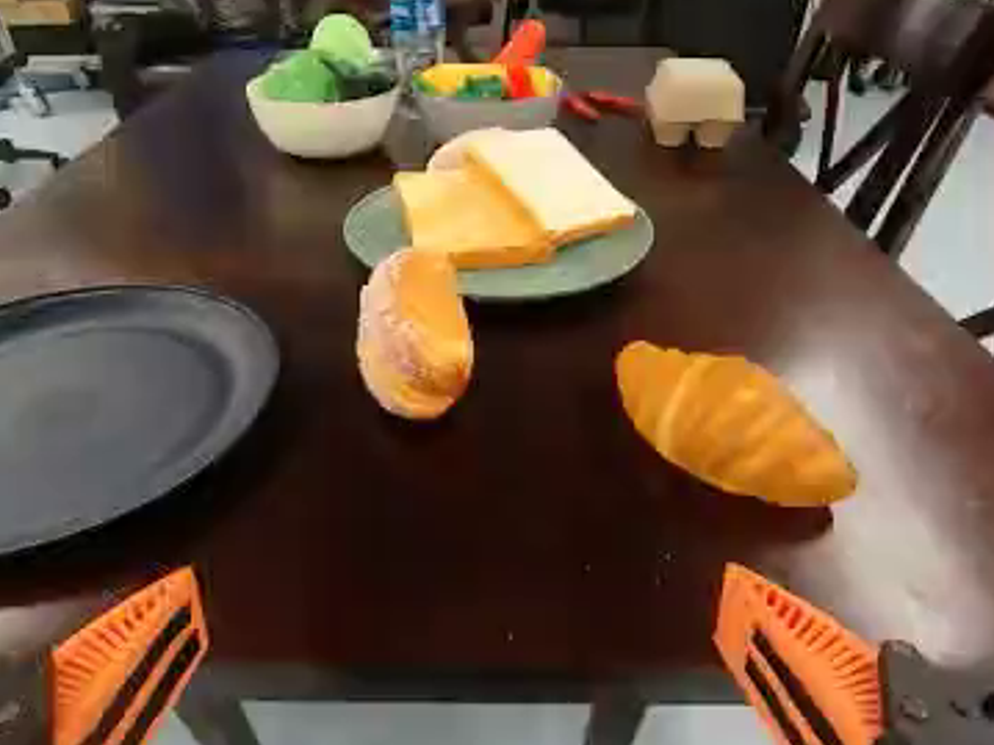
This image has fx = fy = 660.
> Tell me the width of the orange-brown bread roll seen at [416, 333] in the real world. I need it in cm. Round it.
6 cm
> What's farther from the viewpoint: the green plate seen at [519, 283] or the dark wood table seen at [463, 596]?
the green plate
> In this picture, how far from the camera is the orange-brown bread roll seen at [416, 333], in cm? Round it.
36 cm
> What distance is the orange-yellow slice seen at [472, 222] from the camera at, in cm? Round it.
53 cm
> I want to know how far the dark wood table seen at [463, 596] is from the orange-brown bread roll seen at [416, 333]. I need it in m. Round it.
0.14 m
